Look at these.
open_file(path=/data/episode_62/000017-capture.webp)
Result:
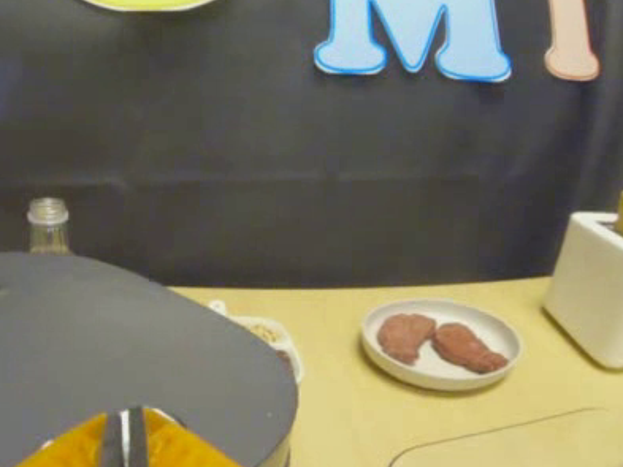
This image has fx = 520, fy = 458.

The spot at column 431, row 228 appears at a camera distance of 89 cm.
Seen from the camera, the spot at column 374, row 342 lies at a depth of 59 cm.
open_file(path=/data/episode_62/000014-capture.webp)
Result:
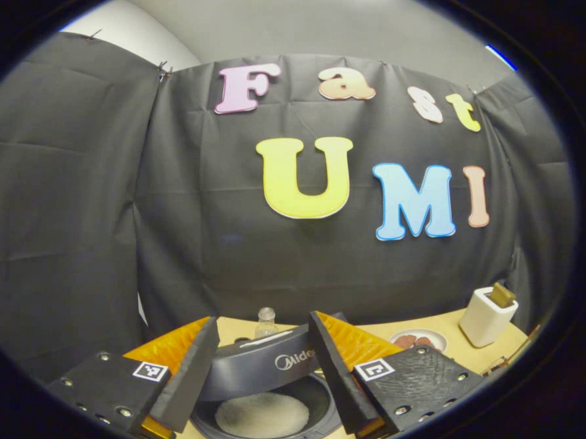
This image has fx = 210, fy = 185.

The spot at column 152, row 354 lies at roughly 7 cm from the camera.
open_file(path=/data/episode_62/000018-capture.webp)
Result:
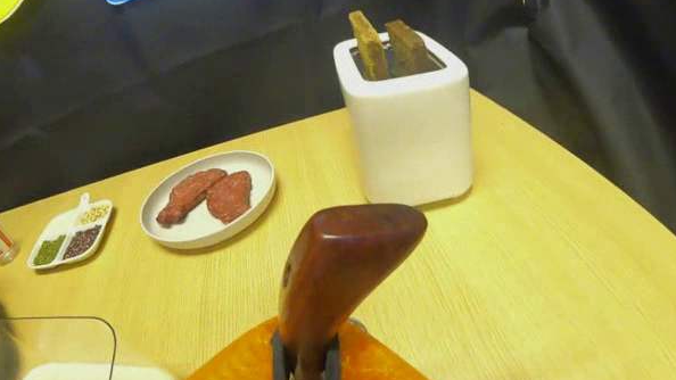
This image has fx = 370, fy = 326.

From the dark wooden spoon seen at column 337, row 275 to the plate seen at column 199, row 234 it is 37 cm.
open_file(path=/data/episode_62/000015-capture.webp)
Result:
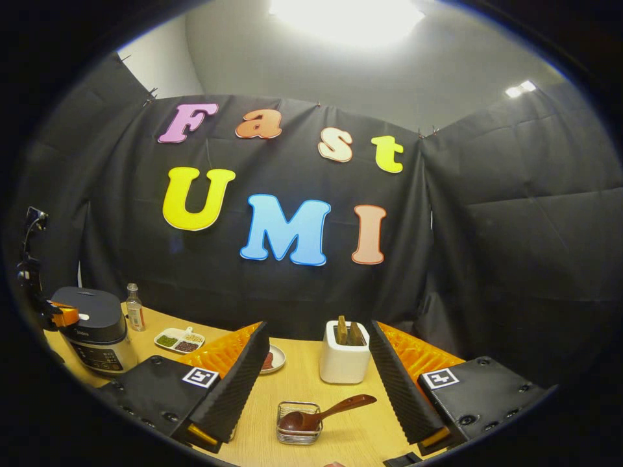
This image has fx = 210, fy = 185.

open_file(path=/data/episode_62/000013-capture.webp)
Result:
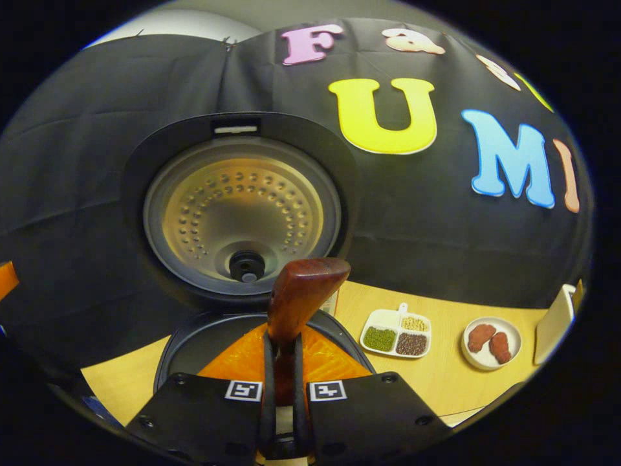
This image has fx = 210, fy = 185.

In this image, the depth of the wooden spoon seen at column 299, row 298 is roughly 8 cm.
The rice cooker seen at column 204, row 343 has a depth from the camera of 16 cm.
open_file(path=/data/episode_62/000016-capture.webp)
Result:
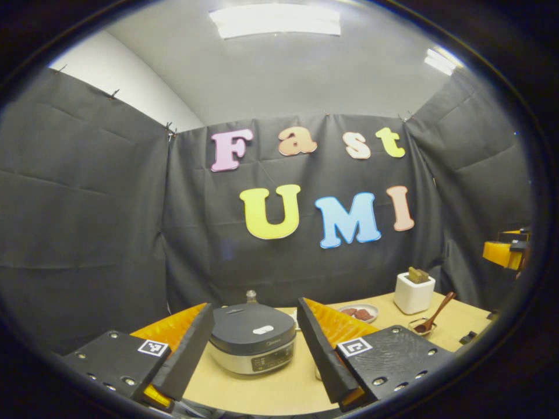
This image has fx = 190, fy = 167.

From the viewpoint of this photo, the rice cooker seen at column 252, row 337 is 31 cm away.
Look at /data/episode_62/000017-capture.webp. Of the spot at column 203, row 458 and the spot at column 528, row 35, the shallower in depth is the spot at column 203, row 458.
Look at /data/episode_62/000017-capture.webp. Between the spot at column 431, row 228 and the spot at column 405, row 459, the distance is 53 cm.
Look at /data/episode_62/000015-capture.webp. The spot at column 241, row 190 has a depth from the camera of 87 cm.
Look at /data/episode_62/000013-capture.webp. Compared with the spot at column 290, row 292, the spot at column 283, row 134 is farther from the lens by 4 cm.
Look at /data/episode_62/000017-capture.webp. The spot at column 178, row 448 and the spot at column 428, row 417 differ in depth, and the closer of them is the spot at column 178, row 448.
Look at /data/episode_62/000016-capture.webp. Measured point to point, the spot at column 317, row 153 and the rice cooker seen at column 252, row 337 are 114 cm apart.
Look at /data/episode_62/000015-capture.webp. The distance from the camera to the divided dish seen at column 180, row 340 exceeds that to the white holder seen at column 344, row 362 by 10 cm.
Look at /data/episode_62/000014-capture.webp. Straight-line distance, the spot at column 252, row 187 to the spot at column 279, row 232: 21 cm.
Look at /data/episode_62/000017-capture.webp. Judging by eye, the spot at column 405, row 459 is 43 cm from the camera.
